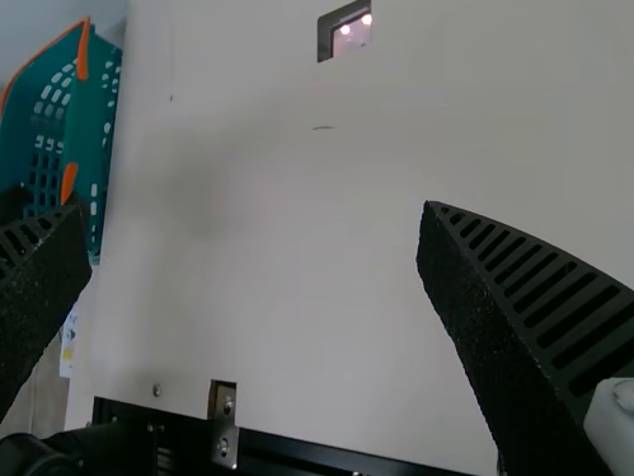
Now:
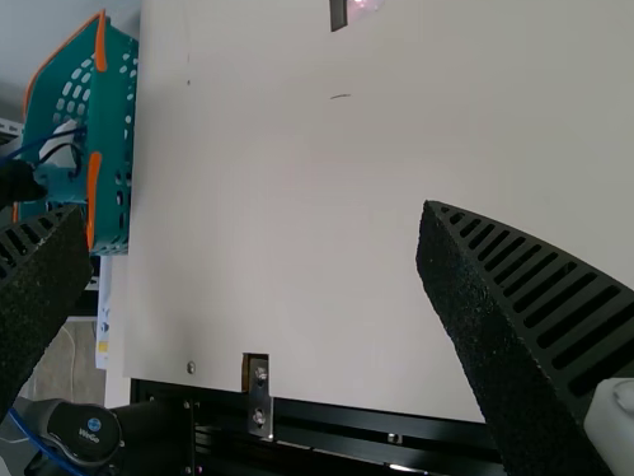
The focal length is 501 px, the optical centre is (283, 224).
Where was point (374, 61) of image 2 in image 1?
[358, 96]
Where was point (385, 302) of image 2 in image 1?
[356, 339]
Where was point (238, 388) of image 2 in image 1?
[203, 415]
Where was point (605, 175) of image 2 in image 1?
[577, 230]
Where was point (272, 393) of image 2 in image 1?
[238, 423]
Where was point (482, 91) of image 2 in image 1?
[462, 136]
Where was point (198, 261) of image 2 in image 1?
[170, 281]
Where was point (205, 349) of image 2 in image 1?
[172, 372]
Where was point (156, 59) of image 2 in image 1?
[140, 71]
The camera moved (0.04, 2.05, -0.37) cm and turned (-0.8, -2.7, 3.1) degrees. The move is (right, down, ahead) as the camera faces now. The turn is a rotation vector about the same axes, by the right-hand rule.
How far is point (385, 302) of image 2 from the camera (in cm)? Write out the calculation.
Same point in image 1: (356, 339)
Lens distortion: small
With the camera's turn undone = (356, 339) rotated by (0.8, 2.7, -3.1) degrees = (386, 328)
Parallax in y = 328 - 302 = 26 px
Pixels from centre = 328 - 224 = 104 px
Depth = (focal length * move down - pixels from centre * move ahead) / parallax = (501 * 2.05 - 104 * (-0.37)) / 26 = (1027.05 - (-38.48)) / 26 = 1065.53 / 26 = 41.0 cm
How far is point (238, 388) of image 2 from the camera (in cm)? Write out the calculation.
Same point in image 1: (203, 415)
Lens distortion: small
With the camera's turn undone = (203, 415) rotated by (0.8, 2.7, -3.1) degrees = (238, 409)
Parallax in y = 409 - 388 = 21 px
Pixels from centre = 409 - 224 = 185 px
Depth = (focal length * move down - pixels from centre * move ahead) / parallax = (501 * 2.05 - 185 * (-0.37)) / 21 = (1027.05 - (-68.45)) / 21 = 1095.5 / 21 = 52.2 cm
